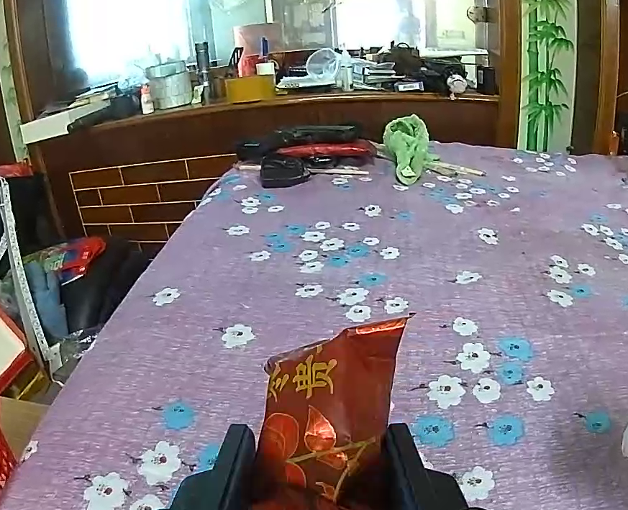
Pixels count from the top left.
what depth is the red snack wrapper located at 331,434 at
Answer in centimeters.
Somewhere near 9.5 centimeters.
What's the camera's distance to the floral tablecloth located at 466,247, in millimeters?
It's roughly 400 millimeters from the lens.
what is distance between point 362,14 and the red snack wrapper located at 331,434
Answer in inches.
It comes to 42.4 inches.
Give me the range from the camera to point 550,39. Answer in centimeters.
Its depth is about 90.3 centimeters.
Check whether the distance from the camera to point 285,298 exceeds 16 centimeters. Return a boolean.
true
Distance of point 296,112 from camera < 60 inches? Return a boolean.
true
